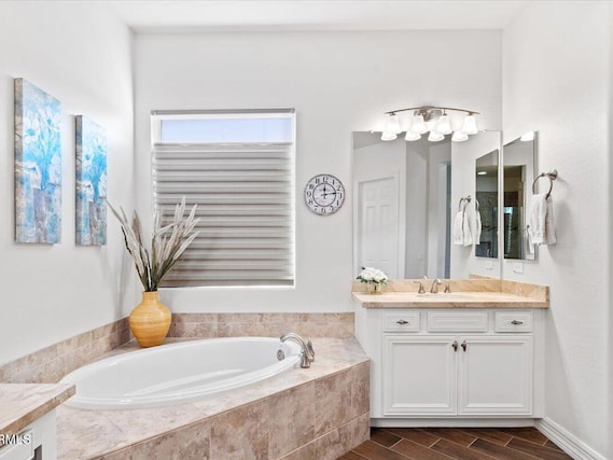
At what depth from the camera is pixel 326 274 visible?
3214mm

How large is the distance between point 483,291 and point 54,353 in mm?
2924

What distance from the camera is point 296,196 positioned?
322cm

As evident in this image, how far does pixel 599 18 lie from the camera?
86.7 inches

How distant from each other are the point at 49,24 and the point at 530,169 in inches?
122

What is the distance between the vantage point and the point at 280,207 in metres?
3.25

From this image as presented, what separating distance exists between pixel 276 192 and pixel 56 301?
5.60ft

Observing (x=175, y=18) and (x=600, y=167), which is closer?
(x=600, y=167)

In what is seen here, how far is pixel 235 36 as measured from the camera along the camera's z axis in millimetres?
3200

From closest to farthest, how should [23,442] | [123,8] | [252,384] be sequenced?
1. [23,442]
2. [252,384]
3. [123,8]

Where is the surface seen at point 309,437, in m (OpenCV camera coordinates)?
(0.02, 1.14, 2.20)

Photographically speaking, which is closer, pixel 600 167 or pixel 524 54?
pixel 600 167

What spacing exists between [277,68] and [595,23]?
2.06 meters

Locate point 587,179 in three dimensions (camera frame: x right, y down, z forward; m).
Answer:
(1.57, -0.28, 2.28)

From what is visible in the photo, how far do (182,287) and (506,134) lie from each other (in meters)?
2.83

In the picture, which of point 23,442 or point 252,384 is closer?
point 23,442

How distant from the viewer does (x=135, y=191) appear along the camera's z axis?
3.17m

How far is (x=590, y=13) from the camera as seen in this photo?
2274 mm

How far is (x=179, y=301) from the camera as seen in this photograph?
3192mm

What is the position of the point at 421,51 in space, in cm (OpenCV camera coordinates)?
(92, -143, 323)

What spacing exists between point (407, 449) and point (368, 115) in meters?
2.38

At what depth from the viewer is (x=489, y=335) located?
8.83 ft

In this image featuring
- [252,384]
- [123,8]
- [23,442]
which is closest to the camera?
[23,442]
